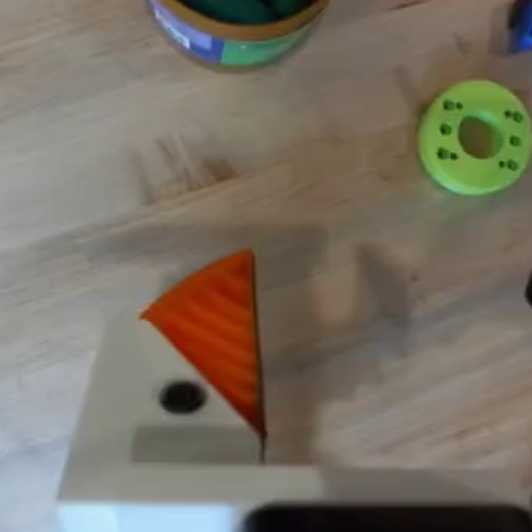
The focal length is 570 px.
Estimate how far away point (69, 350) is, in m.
0.40
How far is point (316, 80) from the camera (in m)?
0.43
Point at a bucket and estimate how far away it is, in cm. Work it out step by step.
Pixel: (225, 44)
Edge pixels: (159, 25), (311, 25)
Size in pixels = 311 - 159 = 152 px
Physical size: about 10.2 cm
Distance = focal length * physical size / size in pixels = 570 * 10.2 / 152 = 38.2 cm
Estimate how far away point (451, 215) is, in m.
0.44
